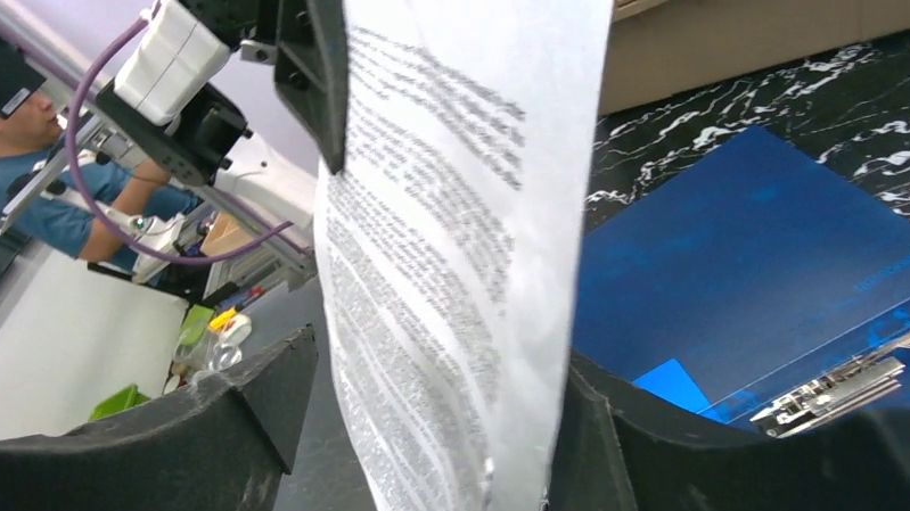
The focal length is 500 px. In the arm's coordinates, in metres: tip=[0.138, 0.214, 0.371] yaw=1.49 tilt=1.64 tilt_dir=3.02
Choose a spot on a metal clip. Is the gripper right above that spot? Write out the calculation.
Metal clip: pixel (837, 393)
Going straight down, the gripper lands at: (423, 341)
Error right in the picture ≈ 0.156 m
Error up in the picture ≈ 0.106 m (measured parallel to the ground, though from here the point appears below the landing spot)
Picture right, in the arm's axes = (cos(yaw), sin(yaw)) = (cos(1.49), sin(1.49)) = (0.081, 0.997)
Picture up, in the arm's axes = (-sin(yaw), cos(yaw)) = (-0.997, 0.081)
Move = error right × picture right + error up × picture up = 0.156 × (0.081, 0.997) + 0.106 × (-0.997, 0.081) = (-0.093, 0.164) m
Target = tip + move = (0.138, 0.214) + (-0.093, 0.164) = (0.045, 0.378) m
Distance to move = √((-0.093)² + 0.164²) = 0.189 m
Lined up (within 0.02 m)? 0.189 ≥ 0.02, so no
